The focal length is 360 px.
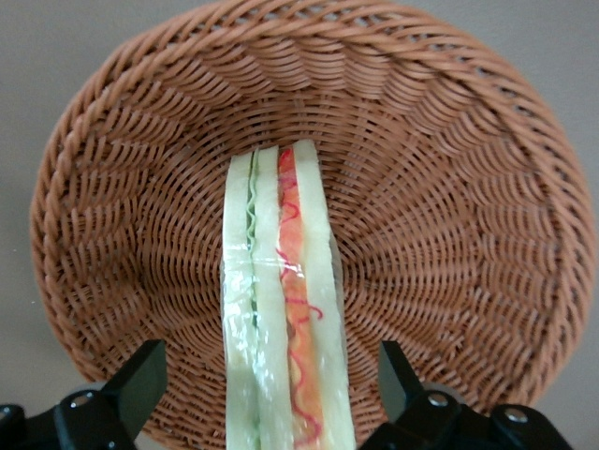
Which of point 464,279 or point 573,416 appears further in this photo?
point 573,416

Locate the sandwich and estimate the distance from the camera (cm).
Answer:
(282,309), 15.1 cm

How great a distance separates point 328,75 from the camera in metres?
0.177

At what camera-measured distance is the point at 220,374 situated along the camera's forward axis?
0.883 ft

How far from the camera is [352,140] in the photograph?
0.203 meters

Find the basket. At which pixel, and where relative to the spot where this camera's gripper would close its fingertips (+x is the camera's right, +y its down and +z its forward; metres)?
[449,188], offset (0.097, -0.076, 0.044)

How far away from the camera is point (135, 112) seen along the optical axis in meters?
0.174

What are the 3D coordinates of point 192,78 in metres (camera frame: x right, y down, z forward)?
(-0.051, -0.071, 0.168)

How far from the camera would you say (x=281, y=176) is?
173 millimetres

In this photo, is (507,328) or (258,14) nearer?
(258,14)

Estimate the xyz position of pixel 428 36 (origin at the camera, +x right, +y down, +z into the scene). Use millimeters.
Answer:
(50, -77, 143)

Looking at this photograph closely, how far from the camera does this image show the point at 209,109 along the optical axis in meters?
0.195

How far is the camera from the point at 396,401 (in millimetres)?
120

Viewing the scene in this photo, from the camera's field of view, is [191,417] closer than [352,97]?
No

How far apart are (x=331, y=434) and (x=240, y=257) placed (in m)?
0.080

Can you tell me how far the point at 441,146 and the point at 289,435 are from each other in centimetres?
15.9

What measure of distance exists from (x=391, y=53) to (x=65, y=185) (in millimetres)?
166

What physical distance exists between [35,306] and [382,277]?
0.257m

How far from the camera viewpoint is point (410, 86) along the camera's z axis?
16.6 cm
